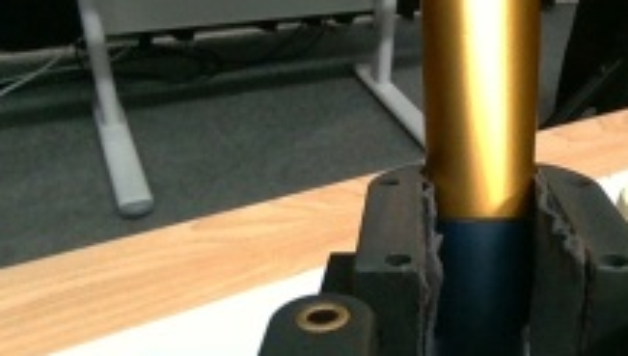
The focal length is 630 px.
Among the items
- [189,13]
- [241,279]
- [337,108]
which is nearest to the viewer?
[241,279]

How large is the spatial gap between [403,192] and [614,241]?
32 mm

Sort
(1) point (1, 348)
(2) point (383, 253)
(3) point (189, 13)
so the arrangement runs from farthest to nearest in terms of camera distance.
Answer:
(3) point (189, 13)
(1) point (1, 348)
(2) point (383, 253)

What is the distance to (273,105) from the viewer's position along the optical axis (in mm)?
1850

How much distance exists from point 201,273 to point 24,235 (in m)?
1.128

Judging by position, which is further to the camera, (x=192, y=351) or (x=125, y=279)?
(x=125, y=279)

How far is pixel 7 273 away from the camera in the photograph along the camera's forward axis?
0.387m

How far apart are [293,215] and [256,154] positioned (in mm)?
1210

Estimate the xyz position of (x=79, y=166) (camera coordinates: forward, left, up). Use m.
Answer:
(1.593, 0.541, 0.025)

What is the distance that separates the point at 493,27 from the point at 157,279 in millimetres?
322

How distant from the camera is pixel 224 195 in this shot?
4.912 feet

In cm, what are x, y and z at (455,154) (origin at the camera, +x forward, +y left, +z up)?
(9.6, -2.2, 0.4)

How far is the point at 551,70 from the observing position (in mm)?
2099

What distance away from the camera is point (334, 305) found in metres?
0.073

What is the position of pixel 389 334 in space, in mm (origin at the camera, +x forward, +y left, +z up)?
(76, -9, -19)

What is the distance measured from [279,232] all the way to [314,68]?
168.2cm

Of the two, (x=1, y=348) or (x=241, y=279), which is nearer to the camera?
(x=1, y=348)

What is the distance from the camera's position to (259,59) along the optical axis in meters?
2.083

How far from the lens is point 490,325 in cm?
9.5

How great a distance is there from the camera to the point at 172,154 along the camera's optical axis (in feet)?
5.358

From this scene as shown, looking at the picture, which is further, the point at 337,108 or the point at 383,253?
the point at 337,108

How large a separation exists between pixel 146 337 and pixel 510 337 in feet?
0.840

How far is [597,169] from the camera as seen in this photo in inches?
19.02
